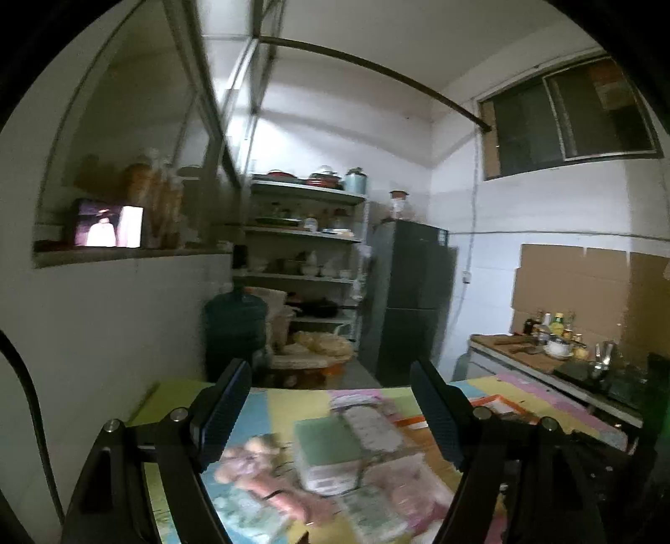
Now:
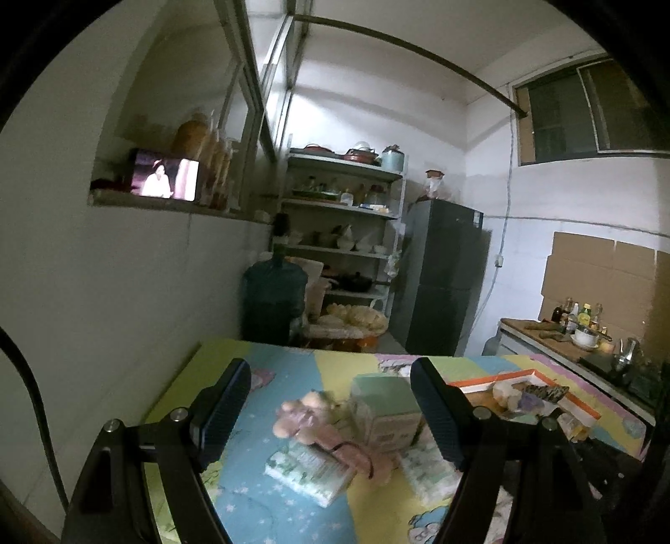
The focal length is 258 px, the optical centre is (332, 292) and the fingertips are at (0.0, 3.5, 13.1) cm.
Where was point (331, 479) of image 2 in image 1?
[268, 524]
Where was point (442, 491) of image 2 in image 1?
[384, 535]
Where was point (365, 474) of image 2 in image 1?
[302, 520]
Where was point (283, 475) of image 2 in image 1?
[224, 518]
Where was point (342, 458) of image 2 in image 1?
[278, 504]
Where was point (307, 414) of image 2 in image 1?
[248, 460]
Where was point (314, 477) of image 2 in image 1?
[252, 521]
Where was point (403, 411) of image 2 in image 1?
[340, 460]
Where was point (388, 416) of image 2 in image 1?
[325, 465]
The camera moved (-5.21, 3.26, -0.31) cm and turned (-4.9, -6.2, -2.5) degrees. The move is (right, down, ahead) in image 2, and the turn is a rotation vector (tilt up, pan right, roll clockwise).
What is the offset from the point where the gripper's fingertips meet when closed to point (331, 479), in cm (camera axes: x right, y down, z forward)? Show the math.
In image 1: (268, 524)
Lens distortion: too large to triangulate
Depth by eye ≈ 19.5 cm
Right of the camera ≈ -0.2 cm
Down from the camera ≈ 17.7 cm
Offset = (right, down, depth) - fingertips = (-0.2, 17.7, 19.5) - (0.0, 3.5, 13.1) = (-0.2, 14.2, 6.4) cm
Between the fingers? no
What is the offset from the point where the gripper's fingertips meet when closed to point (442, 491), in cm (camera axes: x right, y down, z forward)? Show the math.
In image 1: (384, 535)
Lens distortion: too large to triangulate
Depth by eye ≈ 18.7 cm
Right of the camera ≈ 11.3 cm
Down from the camera ≈ 20.5 cm
Offset = (right, down, depth) - fingertips = (11.3, 20.5, 18.7) - (0.0, 3.5, 13.1) = (11.3, 17.0, 5.6) cm
Between the fingers? no
